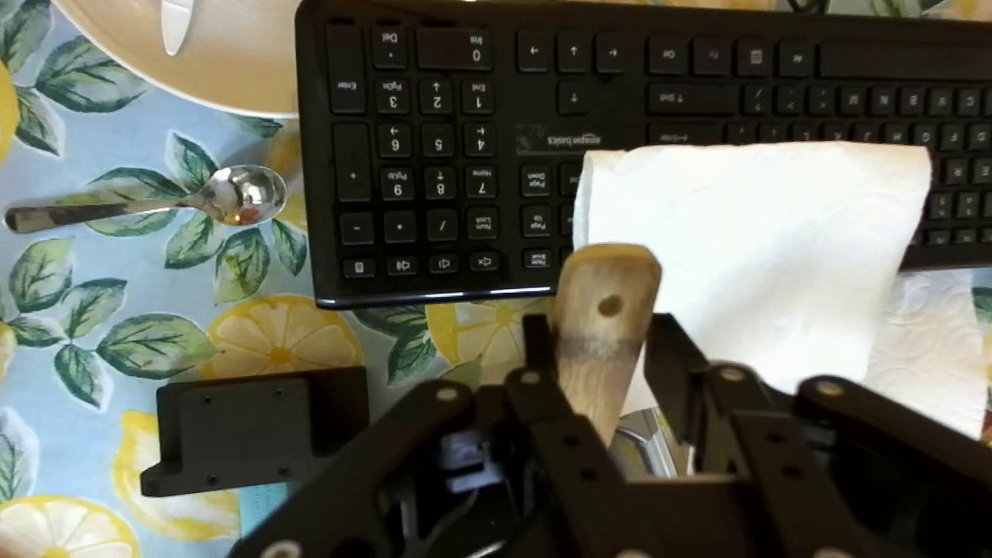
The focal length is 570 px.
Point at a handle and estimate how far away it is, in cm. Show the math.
Position in the image: (611, 272)
Endpoints: (555, 328), (640, 349)
Size in the image = √((640 − 555)² + (349 − 328)²) = 88 px
Actual size ≈ 2.6 cm
Distance = focal length × actual size ÷ size in the image = 570 × 2.6 ÷ 88 = 16.8 cm
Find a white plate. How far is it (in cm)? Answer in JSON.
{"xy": [232, 68], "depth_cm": 26.1}
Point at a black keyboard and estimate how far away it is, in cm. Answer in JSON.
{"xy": [463, 94], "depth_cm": 25.1}
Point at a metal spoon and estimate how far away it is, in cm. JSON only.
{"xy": [242, 194], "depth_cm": 26.4}
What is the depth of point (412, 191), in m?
0.252
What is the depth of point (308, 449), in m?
0.253
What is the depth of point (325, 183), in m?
0.246
